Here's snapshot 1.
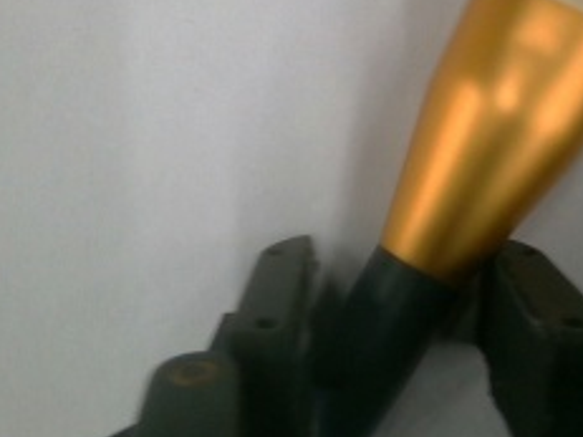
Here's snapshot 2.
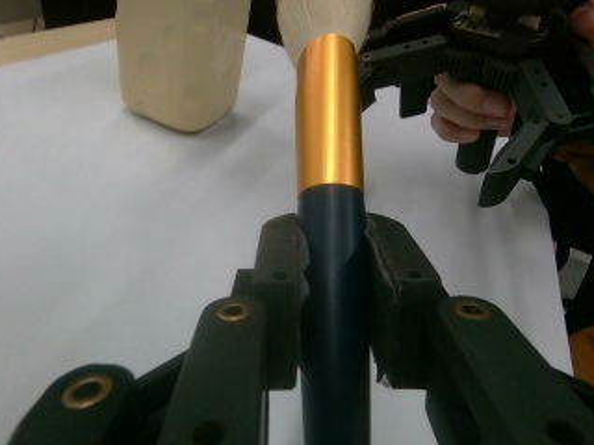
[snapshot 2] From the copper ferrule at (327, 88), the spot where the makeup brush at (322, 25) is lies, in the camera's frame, 0.00 m left, 0.02 m up and 0.01 m forward.
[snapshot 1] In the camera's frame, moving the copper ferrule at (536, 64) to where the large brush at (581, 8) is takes 0.01 m right, 0.01 m up and 0.00 m forward.
